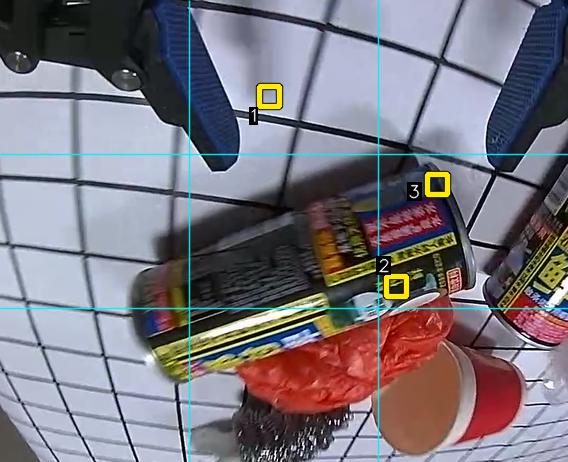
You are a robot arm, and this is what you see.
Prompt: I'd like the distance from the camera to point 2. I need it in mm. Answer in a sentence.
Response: It's about 135 mm away.

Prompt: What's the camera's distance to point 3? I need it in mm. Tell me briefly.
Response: Depth: 134 mm.

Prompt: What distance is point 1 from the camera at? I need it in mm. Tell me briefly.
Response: 148 mm from the camera.

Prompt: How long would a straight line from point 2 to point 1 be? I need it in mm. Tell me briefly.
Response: About 83 mm.

